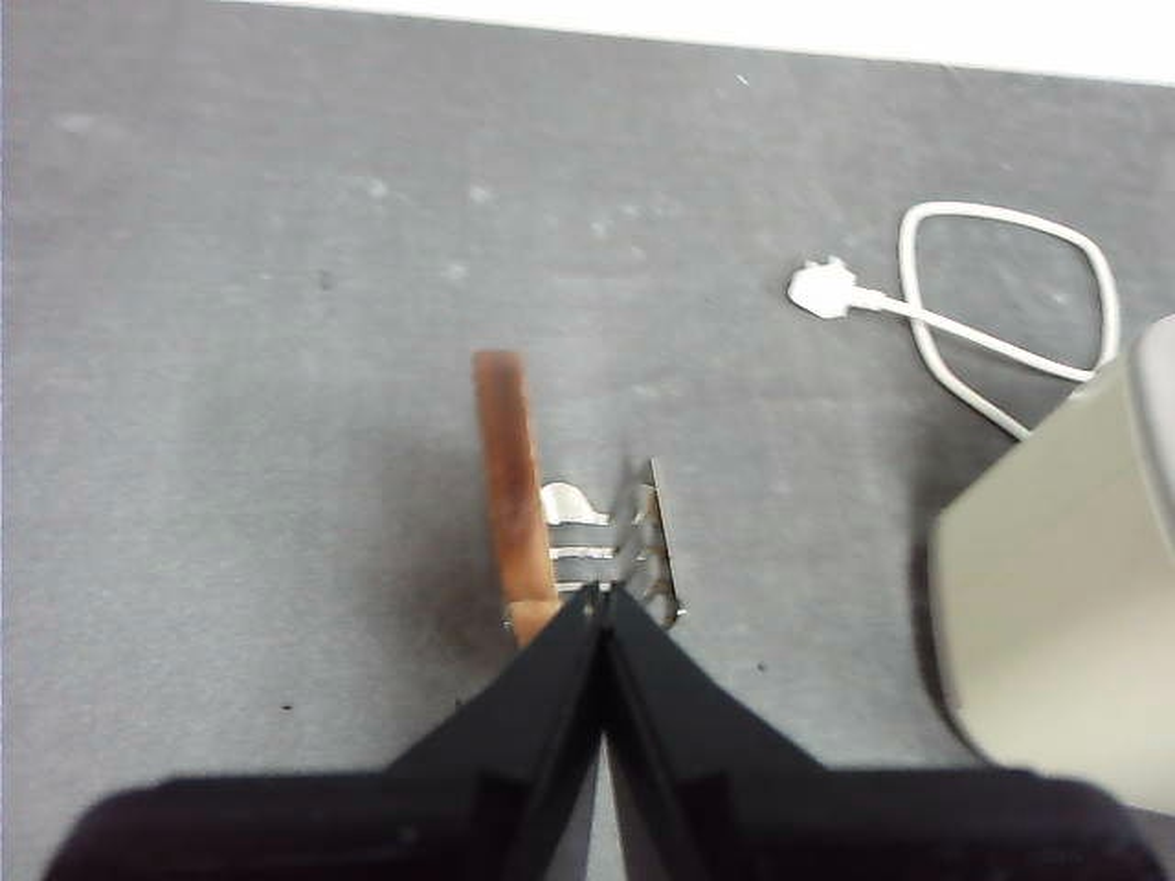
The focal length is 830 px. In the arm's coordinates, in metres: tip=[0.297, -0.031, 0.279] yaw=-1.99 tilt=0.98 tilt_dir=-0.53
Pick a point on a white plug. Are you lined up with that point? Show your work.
White plug: at (821, 289)
Where the gripper would land if it went straight down: (496, 868)
Offset right in the picture ≈ 0.184 m
Offset up in the picture ≈ 0.337 m
Picture right, in the arm's axes = (cos(yaw), sin(yaw)) = (cos(-1.99), sin(-1.99)) = (-0.407, -0.913)
Picture up, in the arm's axes = (-sin(yaw), cos(yaw)) = (0.913, -0.407)
Move = offset right · picture right + offset up · picture up = 0.184 · (-0.407, -0.913) + 0.337 · (0.913, -0.407) = (0.233, -0.305) m
Target = tip + move = (0.297, -0.031) + (0.233, -0.305) = (0.530, -0.336) m
Distance to move = √(0.233² + (-0.305)²) = 0.384 m
Lined up (within 0.02 m)? 0.384 ≥ 0.02, so no
